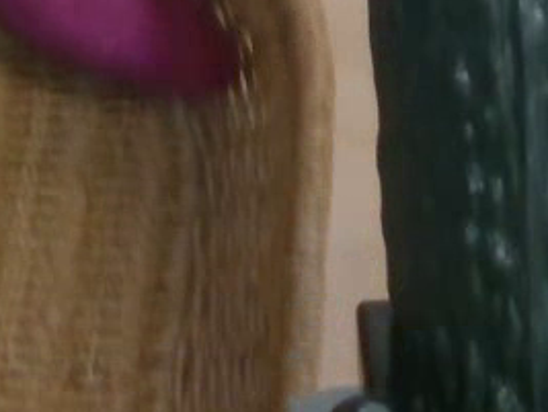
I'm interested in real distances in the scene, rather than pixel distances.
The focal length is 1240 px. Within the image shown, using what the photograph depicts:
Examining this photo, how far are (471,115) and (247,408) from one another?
20.5 cm

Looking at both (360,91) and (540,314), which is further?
(360,91)

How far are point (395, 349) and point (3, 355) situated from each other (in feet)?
0.730

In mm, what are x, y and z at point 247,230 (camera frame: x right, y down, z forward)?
(-8, 7, 354)

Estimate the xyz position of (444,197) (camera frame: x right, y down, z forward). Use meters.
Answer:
(0.020, -0.001, 0.148)

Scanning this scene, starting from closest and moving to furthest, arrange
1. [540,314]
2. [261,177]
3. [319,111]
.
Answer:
[540,314] < [319,111] < [261,177]

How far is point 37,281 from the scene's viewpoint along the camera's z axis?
36.1 centimetres

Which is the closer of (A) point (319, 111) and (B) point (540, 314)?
(B) point (540, 314)

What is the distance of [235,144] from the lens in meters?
0.362

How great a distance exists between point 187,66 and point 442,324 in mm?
213

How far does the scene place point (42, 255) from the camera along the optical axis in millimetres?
363

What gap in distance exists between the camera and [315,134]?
28.9 centimetres

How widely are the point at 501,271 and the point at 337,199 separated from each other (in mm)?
214

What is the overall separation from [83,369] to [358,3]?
13.6 cm

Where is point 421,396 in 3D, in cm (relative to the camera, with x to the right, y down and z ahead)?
(1.8, 2.3, 15.1)

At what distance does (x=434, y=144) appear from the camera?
14.8 cm

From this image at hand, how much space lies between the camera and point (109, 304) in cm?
35.8

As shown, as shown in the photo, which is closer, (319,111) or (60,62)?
(319,111)

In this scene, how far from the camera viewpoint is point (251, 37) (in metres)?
0.345

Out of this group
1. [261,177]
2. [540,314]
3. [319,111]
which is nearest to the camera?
[540,314]

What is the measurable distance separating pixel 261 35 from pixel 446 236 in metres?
0.198

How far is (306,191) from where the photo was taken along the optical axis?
0.284 metres

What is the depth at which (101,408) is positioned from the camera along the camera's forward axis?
35.0 cm
